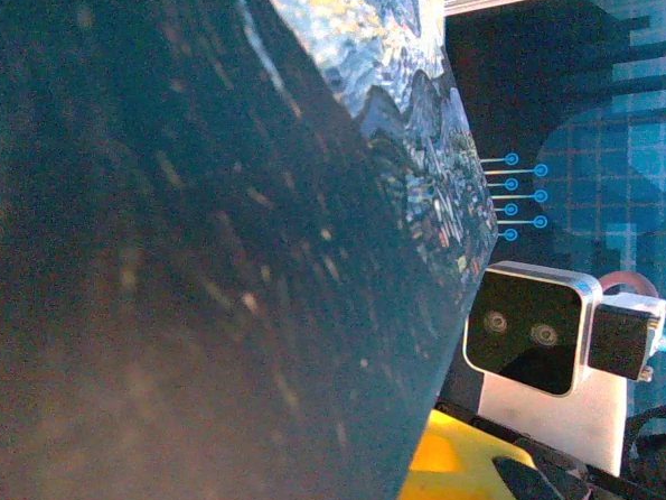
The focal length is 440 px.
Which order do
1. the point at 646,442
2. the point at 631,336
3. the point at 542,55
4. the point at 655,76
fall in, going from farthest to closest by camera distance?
the point at 542,55
the point at 655,76
the point at 646,442
the point at 631,336

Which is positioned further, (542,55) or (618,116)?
(542,55)

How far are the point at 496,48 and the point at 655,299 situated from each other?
0.592 meters

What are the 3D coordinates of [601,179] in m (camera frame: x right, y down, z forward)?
(0.364, -0.095, 0.593)

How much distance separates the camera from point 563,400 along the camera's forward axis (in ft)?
0.536

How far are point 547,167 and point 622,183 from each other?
9.4 cm

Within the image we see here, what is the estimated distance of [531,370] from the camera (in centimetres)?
16.2

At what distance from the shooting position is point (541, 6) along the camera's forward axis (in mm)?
624

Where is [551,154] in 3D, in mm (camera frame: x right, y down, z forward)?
(309, -136, 619)

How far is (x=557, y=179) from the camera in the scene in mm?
615

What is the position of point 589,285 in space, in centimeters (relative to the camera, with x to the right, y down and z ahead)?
(9.0, 1.2, 15.4)

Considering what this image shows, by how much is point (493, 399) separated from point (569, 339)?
42 mm

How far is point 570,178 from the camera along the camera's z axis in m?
0.609

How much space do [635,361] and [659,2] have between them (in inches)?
25.21

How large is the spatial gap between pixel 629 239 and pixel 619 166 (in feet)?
0.322

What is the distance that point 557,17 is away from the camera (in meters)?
0.616

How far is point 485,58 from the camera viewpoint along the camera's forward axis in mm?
656

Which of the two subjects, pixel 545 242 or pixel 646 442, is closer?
pixel 646 442

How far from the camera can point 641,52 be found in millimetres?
576

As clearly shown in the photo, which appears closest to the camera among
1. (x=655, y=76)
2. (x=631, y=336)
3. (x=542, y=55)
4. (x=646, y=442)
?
(x=631, y=336)

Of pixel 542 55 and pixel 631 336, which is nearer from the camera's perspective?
pixel 631 336

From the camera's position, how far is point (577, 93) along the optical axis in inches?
23.86

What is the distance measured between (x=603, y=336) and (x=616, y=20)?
62.2 centimetres
